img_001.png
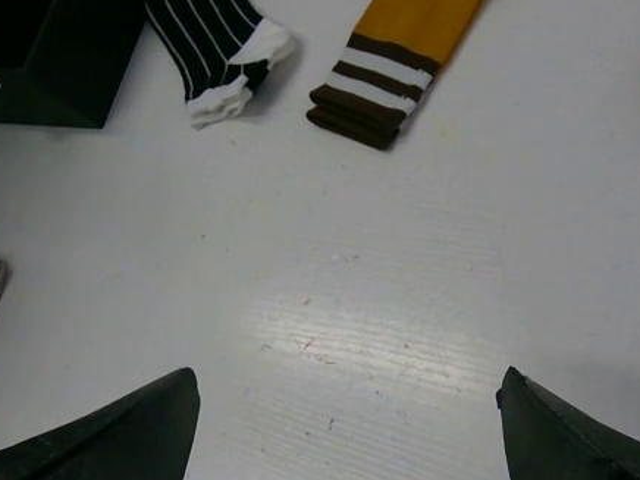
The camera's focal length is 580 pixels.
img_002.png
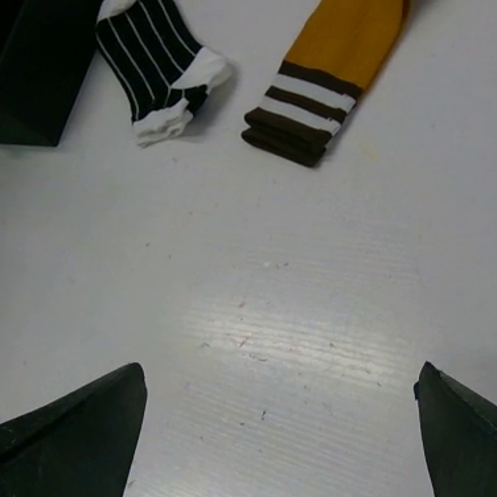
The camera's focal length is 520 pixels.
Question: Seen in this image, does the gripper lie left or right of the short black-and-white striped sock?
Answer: right

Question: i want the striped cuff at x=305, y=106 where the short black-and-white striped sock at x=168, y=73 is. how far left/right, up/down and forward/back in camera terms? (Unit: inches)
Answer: 4.6 inches left; 2.2 inches up; 2.6 inches forward

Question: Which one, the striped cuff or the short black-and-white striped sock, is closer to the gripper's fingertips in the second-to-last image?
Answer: the striped cuff

